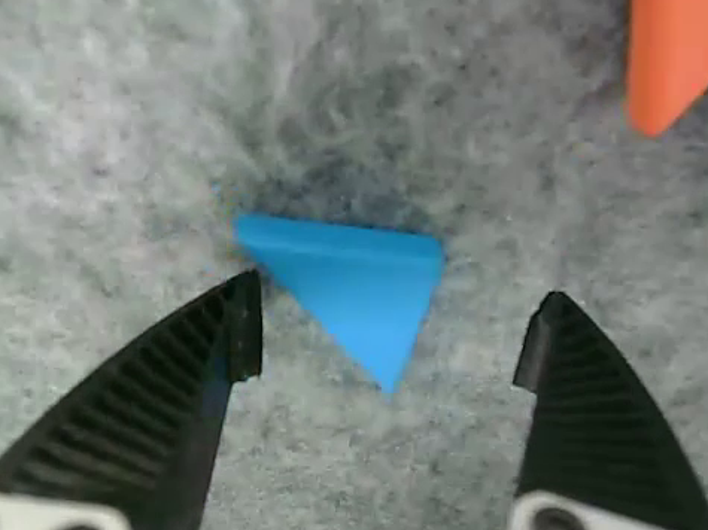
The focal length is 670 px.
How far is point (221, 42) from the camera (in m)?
0.10
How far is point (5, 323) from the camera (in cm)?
12.7
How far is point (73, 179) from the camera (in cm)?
11.1
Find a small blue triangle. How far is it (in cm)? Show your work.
Location: (355, 283)
Endpoints: (307, 310), (388, 229)
Size in the image = √((388 − 307)² + (310 − 229)²) = 115 px
Physical size ≈ 2.1 cm
Depth = focal length × physical size ÷ size in the image = 670 × 2.1 ÷ 115 = 12.2 cm
